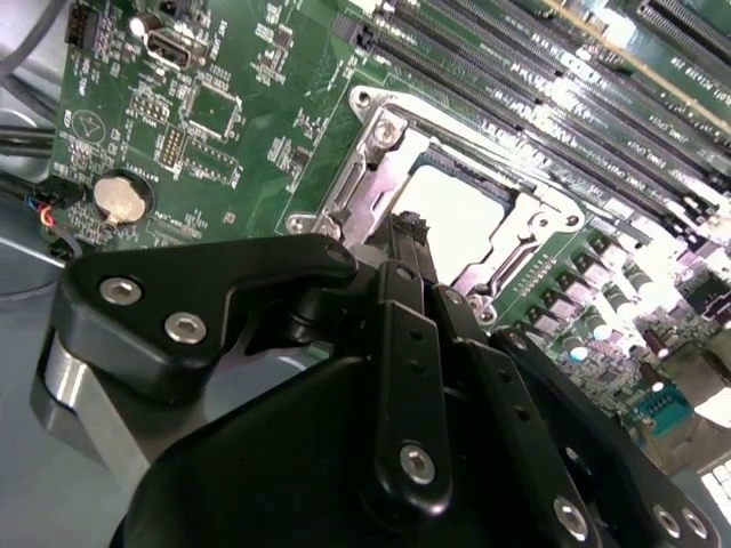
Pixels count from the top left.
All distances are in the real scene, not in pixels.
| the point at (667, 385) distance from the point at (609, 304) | 0.065 m |
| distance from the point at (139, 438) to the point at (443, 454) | 0.045 m |
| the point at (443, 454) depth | 0.067 m |
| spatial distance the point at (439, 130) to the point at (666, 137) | 0.079 m |
